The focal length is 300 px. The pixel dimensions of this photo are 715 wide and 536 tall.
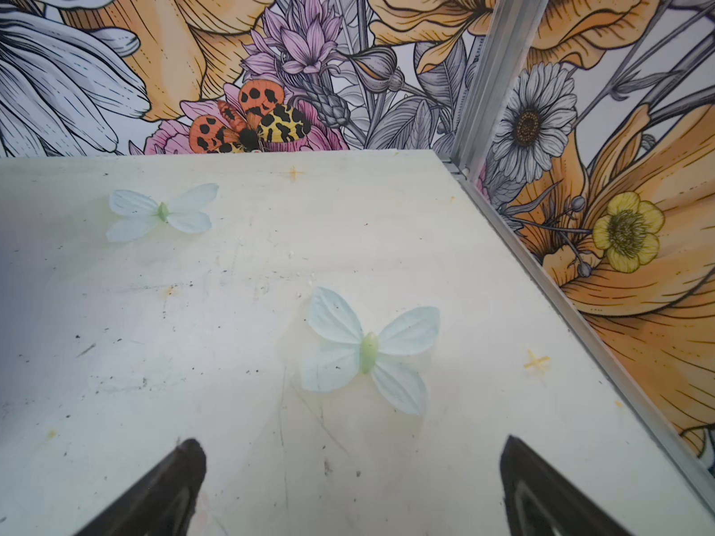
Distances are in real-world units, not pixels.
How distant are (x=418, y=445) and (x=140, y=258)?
9.93 inches

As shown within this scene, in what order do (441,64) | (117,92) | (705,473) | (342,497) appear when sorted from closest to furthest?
(342,497)
(705,473)
(117,92)
(441,64)

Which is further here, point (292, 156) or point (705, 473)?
point (292, 156)

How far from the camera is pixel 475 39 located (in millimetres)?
379

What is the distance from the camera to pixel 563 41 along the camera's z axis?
320mm

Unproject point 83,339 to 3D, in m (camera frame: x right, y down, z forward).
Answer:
(-0.184, 0.045, 0.195)

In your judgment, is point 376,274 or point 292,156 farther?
point 292,156

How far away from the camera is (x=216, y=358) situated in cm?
19.5

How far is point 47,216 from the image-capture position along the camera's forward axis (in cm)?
27.1

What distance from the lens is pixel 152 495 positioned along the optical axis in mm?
67

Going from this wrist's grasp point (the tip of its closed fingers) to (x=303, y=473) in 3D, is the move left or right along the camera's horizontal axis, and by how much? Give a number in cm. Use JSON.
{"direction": "left", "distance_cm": 2.6}

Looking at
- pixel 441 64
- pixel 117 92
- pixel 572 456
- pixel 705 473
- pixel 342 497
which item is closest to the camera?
pixel 342 497

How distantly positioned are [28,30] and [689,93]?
0.558 m

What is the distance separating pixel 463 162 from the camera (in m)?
0.455

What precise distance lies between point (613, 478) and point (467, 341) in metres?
0.104

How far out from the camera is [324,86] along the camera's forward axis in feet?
1.230

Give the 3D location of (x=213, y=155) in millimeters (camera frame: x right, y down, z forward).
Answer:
(-177, -127, 368)

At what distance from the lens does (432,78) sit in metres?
0.397

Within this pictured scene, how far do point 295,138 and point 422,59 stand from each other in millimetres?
182

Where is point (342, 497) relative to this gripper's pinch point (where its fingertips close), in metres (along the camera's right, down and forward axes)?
(-0.005, 0.057, 0.059)

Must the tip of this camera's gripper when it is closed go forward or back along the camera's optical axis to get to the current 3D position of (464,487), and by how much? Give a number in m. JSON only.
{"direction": "forward", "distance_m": 0.067}

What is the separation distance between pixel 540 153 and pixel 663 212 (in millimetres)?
139

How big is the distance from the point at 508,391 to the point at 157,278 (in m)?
0.272

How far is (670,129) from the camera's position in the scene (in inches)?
9.36

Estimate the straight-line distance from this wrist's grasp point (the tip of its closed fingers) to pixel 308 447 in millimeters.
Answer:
87

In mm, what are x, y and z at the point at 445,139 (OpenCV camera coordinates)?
(130, -177, 457)
